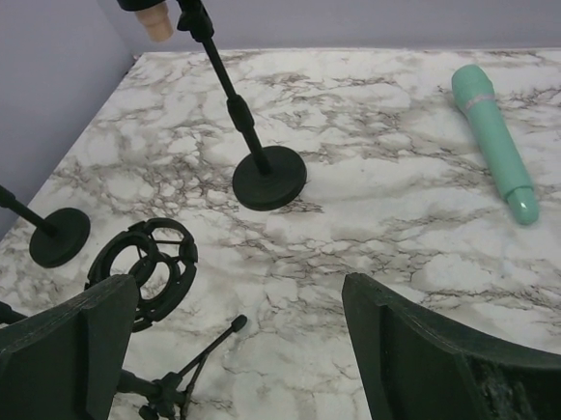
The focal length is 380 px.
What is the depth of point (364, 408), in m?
0.372
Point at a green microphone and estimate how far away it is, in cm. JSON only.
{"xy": [471, 86], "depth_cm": 48.3}
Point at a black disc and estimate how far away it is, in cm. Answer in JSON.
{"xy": [259, 192], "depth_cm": 53.3}
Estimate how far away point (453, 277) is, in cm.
40.9
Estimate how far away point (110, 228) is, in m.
0.609
